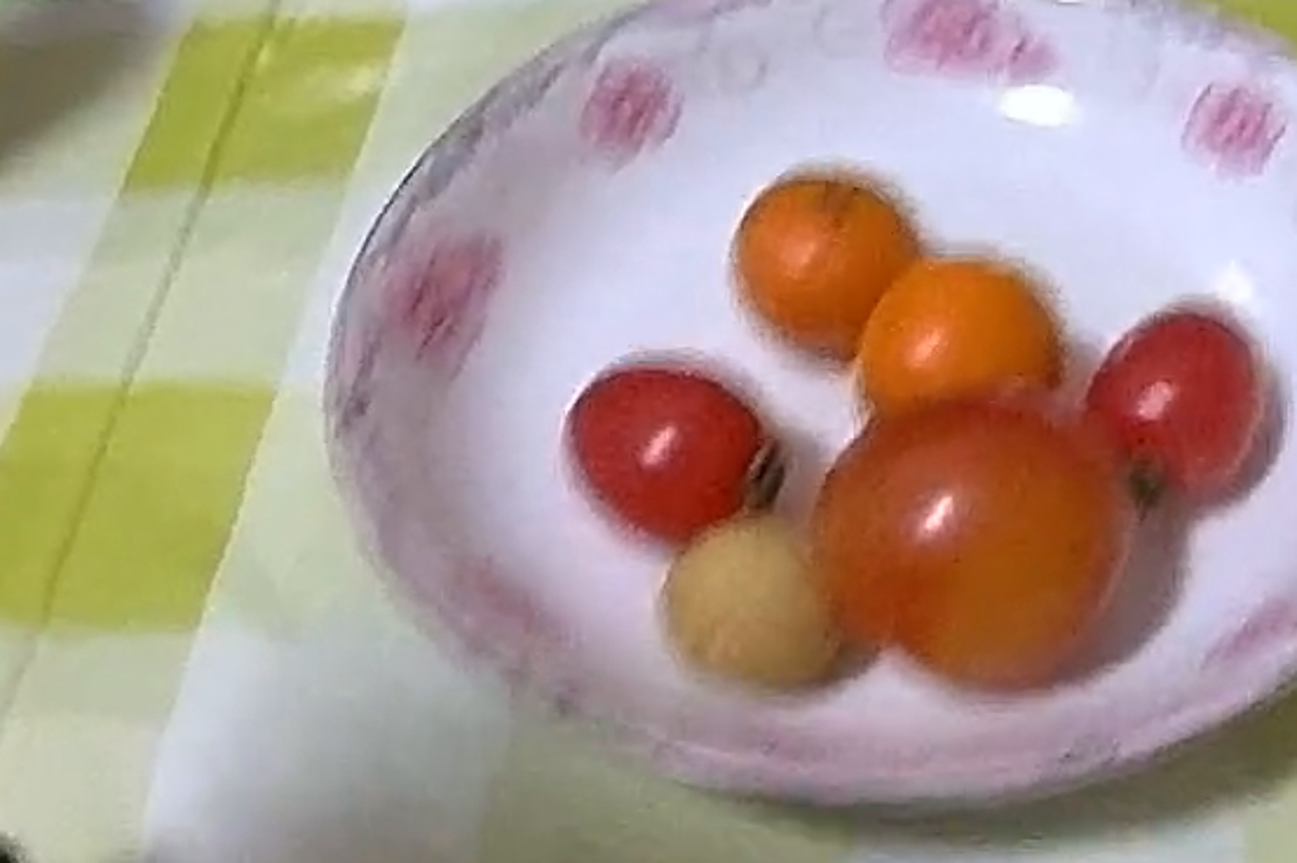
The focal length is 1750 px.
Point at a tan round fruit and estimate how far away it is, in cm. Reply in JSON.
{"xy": [739, 599], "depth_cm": 24.0}
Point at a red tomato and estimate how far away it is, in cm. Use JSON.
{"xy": [974, 535], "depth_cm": 22.6}
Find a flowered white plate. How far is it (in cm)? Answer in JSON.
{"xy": [1103, 134], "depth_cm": 30.6}
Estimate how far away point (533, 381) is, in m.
0.29
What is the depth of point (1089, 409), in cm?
25.8
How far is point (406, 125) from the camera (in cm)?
35.6
